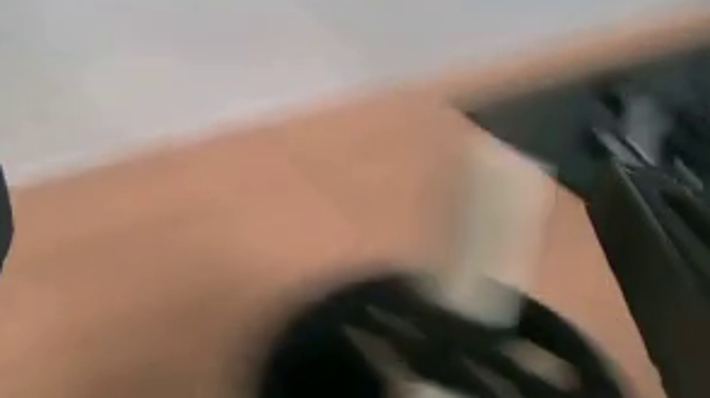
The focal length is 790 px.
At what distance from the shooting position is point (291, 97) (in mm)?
847

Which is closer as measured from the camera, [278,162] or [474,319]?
[474,319]

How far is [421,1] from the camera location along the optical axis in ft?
2.88

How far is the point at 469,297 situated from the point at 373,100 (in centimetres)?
57.1

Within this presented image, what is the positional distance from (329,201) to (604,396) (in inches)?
18.32

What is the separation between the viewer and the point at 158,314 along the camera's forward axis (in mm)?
604

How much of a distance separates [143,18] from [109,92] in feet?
0.25

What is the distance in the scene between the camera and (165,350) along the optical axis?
1.882 ft

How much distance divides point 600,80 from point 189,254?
563mm

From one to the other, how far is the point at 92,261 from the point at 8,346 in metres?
0.11

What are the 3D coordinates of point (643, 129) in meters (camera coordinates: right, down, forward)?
(0.307, -0.075, 0.903)

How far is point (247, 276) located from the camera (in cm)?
65.6

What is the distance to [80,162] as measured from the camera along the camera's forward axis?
741mm

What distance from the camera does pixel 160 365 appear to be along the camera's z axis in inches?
22.03

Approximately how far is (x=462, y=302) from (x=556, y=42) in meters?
0.76

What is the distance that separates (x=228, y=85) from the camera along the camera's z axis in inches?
31.11

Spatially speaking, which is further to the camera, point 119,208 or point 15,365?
point 119,208

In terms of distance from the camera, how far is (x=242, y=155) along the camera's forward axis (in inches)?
31.82

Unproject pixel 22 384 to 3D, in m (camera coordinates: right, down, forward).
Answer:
(-0.232, 0.131, 0.525)

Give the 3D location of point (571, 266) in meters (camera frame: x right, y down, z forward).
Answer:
(0.190, 0.061, 0.738)

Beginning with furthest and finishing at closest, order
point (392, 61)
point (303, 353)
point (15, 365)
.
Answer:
1. point (392, 61)
2. point (15, 365)
3. point (303, 353)

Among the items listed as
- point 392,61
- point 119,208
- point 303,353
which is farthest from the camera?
point 392,61

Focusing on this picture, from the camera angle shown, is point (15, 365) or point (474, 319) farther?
point (15, 365)
